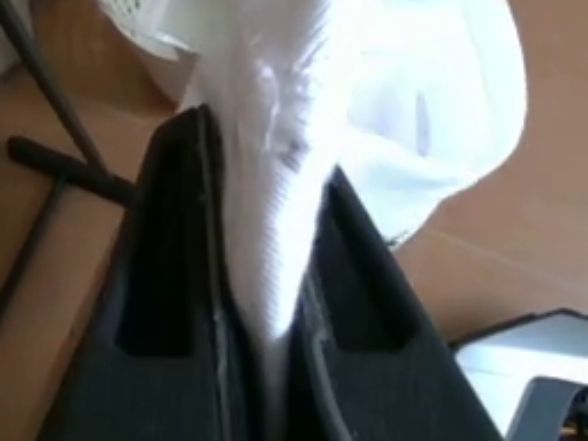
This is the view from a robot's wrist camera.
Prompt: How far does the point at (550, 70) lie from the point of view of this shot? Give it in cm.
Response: Roughly 138.1 cm.

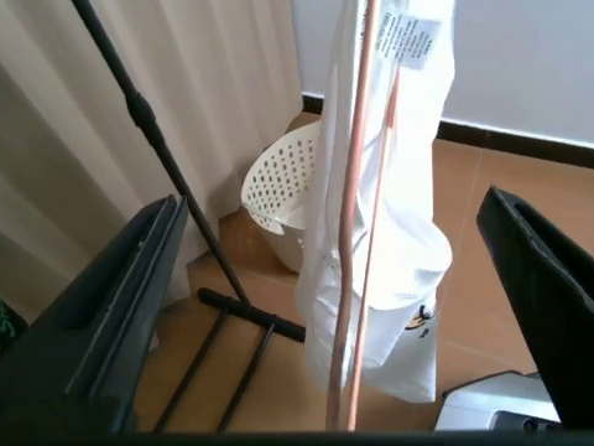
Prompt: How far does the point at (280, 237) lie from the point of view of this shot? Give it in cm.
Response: Roughly 113.8 cm.

